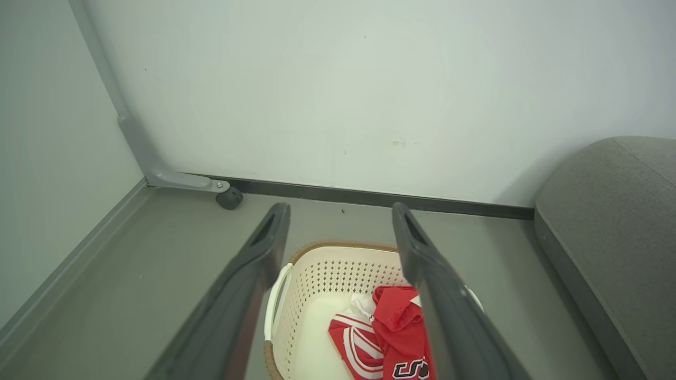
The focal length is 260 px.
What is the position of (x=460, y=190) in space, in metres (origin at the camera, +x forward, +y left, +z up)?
(0.712, -0.336, 0.030)

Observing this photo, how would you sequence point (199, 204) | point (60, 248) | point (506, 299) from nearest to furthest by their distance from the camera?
point (60, 248) → point (506, 299) → point (199, 204)

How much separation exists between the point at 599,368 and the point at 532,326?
0.140 meters

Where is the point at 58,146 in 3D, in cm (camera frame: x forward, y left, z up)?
(42.3, 50.3, 9.6)

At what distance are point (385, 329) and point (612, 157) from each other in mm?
565

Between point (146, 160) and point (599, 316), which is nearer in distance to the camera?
point (599, 316)

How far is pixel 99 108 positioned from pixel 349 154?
54.4cm

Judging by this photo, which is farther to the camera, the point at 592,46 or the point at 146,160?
the point at 146,160

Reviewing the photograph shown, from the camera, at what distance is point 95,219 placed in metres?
0.514

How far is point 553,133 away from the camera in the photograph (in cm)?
58.2

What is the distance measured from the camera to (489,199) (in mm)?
729

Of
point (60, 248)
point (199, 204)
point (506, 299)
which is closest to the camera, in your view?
point (60, 248)

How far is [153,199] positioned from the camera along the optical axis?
692 mm

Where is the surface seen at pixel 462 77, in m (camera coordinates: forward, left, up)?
(0.514, -0.249, 0.253)

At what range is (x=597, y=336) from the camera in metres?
0.485

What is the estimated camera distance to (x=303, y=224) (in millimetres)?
679

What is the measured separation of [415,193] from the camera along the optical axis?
0.726 meters

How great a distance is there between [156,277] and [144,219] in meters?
0.191

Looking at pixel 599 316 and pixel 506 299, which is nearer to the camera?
pixel 599 316

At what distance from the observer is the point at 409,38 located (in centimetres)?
47.3

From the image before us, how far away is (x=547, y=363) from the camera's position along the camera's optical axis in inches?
19.03

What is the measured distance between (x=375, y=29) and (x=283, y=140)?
31.1 centimetres

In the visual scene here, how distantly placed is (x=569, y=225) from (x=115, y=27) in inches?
40.55
